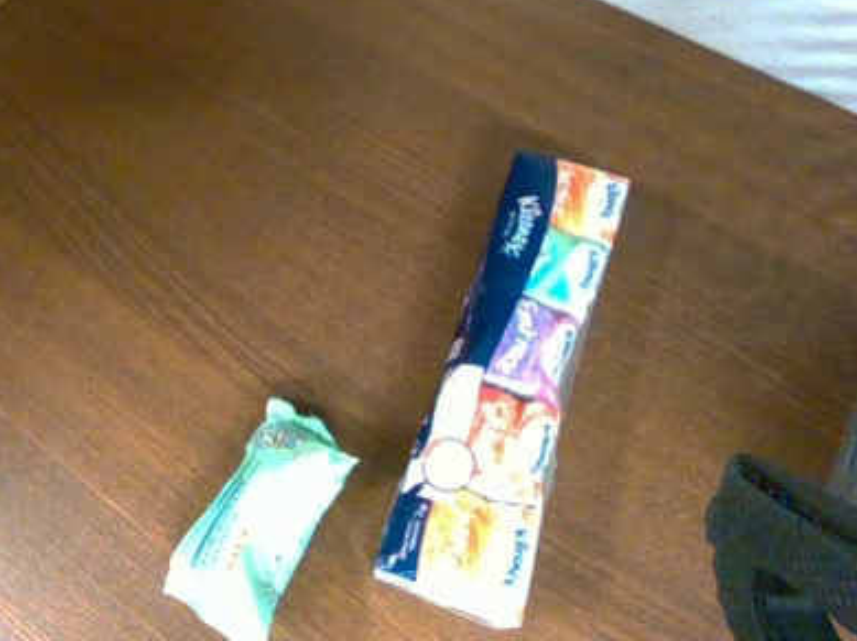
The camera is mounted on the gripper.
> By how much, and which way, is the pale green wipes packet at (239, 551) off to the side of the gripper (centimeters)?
left: 6.6 cm
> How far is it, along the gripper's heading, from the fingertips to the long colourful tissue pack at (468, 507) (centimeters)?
approx. 19.2 cm
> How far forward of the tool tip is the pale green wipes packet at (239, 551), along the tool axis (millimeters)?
approx. 193 mm
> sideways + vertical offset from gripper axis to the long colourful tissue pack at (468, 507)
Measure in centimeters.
right: 5.1 cm, down: 20.1 cm
